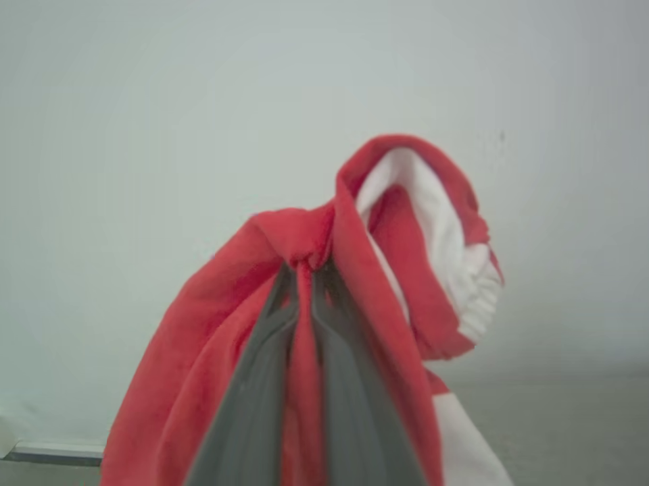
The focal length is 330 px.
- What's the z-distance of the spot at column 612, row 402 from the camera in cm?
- 32.3 cm
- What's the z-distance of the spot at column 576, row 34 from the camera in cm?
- 33.6 cm
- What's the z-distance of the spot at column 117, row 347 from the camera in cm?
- 49.2 cm
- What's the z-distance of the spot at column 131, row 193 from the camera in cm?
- 41.0 cm
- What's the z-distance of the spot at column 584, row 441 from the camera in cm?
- 28.7 cm
